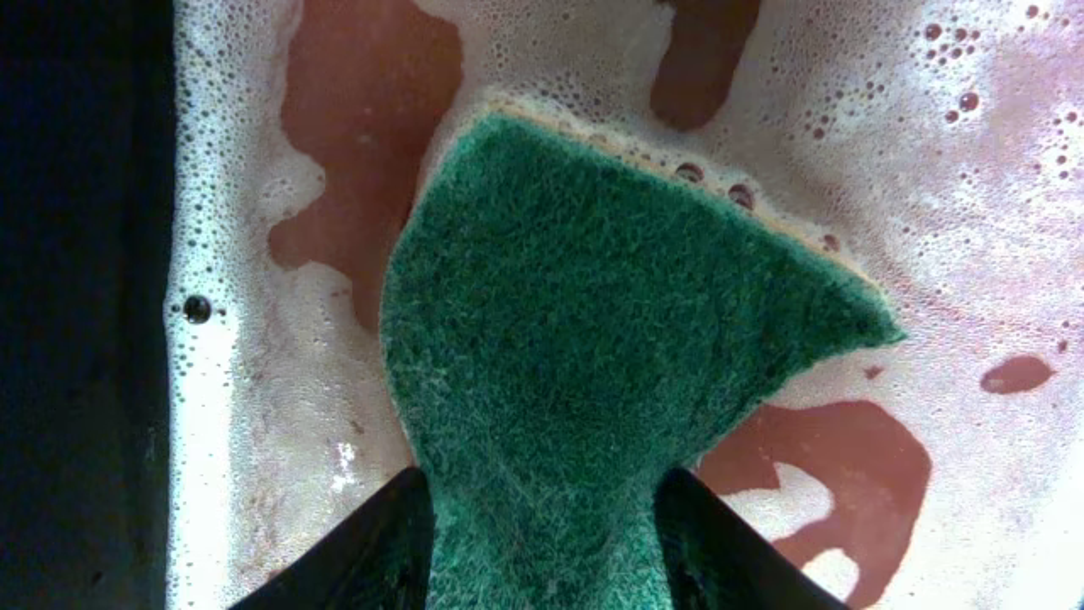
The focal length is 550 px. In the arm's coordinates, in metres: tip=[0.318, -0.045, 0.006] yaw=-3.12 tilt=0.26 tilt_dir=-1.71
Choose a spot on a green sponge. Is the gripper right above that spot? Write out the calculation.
Green sponge: pixel (603, 312)
Going straight down, the gripper lands at: (540, 501)
Gap right in the picture ≈ 0.010 m
Gap up in the picture ≈ 0.034 m
Picture right, in the arm's axes = (cos(yaw), sin(yaw)) = (cos(-3.12), sin(-3.12)) = (-1.000, -0.022)
Picture up, in the arm's axes = (-sin(yaw), cos(yaw)) = (0.022, -1.000)
Move = gap right * picture right + gap up * picture up = 0.010 * (-1.000, -0.022) + 0.034 * (0.022, -1.000) = (-0.009, -0.034) m
Goal = tip + move = (0.318, -0.045) + (-0.009, -0.034) = (0.309, -0.079) m
Length of the move = sqrt((-0.009)^2 + (-0.034)^2) = 0.035 m
Lined up (within 0.02 m)? 0.035 >= 0.02, so no
